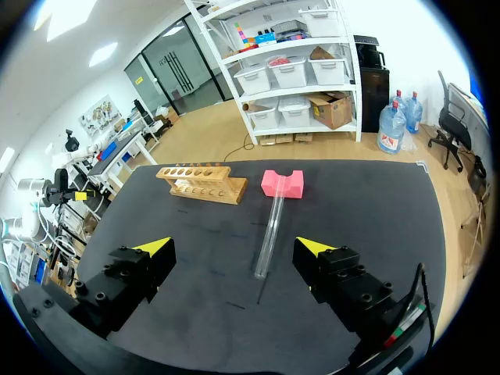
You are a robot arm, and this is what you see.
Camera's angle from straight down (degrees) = 44
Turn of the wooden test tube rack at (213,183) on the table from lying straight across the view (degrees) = 19
